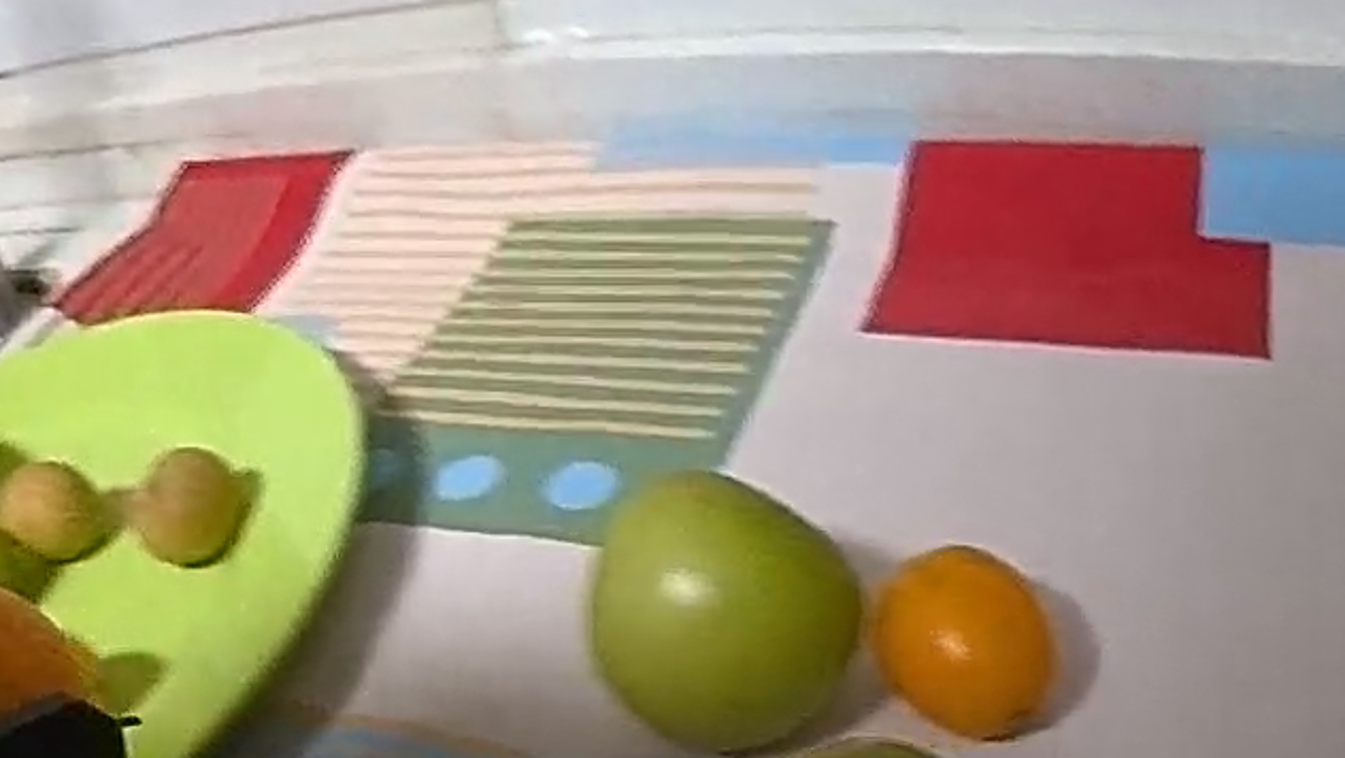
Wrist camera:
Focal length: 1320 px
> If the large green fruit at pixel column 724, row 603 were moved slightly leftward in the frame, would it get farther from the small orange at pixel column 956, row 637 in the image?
Yes
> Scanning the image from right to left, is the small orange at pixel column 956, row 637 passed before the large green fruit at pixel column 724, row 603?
Yes
